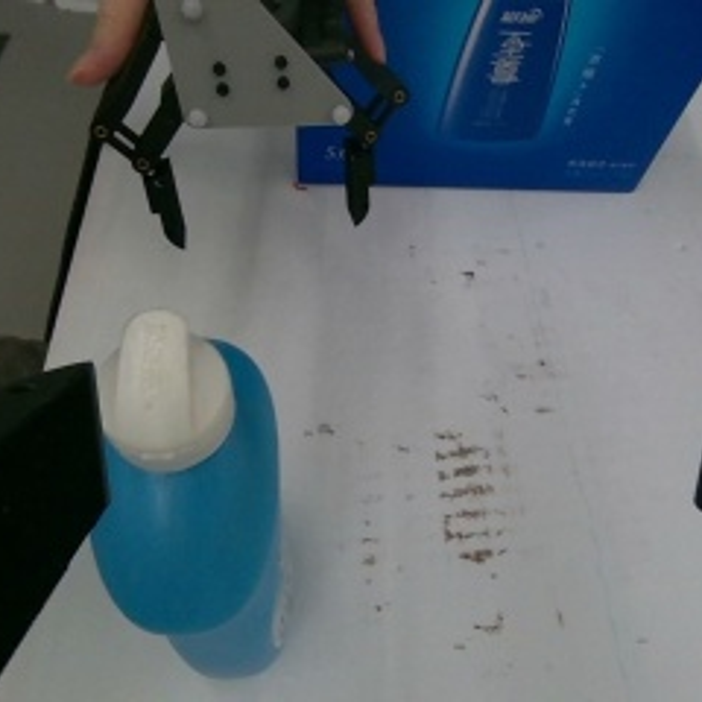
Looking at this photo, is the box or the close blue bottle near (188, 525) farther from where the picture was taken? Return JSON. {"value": "box"}
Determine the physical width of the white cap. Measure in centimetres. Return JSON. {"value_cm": 3.3}
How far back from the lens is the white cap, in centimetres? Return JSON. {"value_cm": 14.4}
